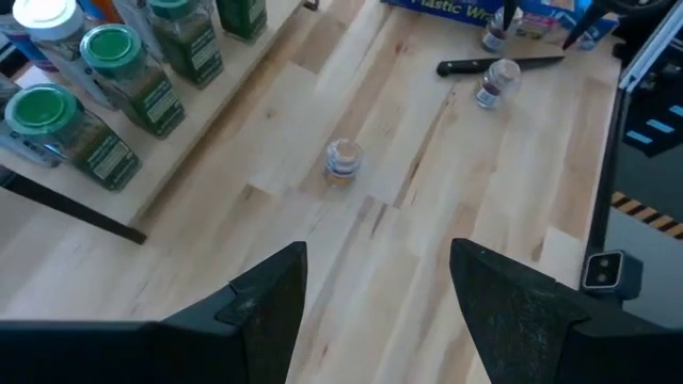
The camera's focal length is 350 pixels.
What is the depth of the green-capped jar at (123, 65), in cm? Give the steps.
Real size ≈ 10.9 cm
Edge pixels: (95, 28), (172, 129)
Apparent size = sqrt((172 - 95)^2 + (129 - 28)^2) = 127 px
Distance from the camera = focal length * real size / apparent size = 350 * 10.9 / 127 = 30.0 cm
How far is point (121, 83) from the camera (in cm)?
28.2
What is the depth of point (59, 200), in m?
0.225
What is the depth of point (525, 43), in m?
0.536
